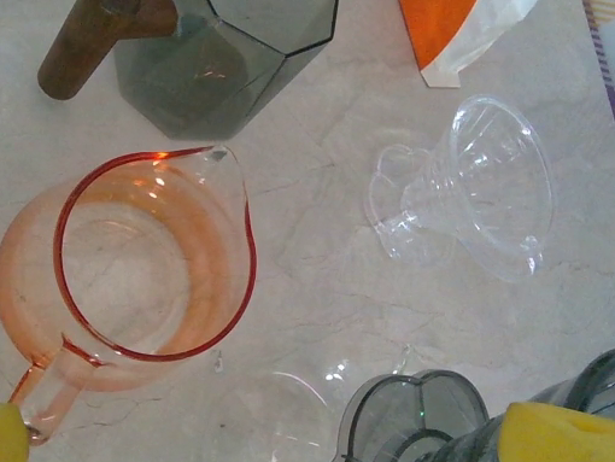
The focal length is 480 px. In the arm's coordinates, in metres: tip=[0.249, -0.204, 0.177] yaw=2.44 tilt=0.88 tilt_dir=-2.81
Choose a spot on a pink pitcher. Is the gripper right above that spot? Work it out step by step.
Pink pitcher: pixel (151, 262)
Where the gripper would land: (85, 402)
Error right in the image ≈ 0.028 m
Error up in the image ≈ 0.071 m
Image right, in the arm's axes = (cos(yaw), sin(yaw)) = (cos(2.44), sin(2.44)) = (-0.764, 0.645)
Image up, in the arm's axes = (-sin(yaw), cos(yaw)) = (-0.645, -0.764)
Move = error right * image right + error up * image up = 0.028 * (-0.764, 0.645) + 0.071 * (-0.645, -0.764) = (-0.067, -0.036) m
Goal = tip + move = (0.249, -0.204) + (-0.067, -0.036) = (0.182, -0.240) m
Length of the move = sqrt((-0.067)^2 + (-0.036)^2) = 0.076 m
Lined up (within 0.02 m)? 0.076 >= 0.02, so no
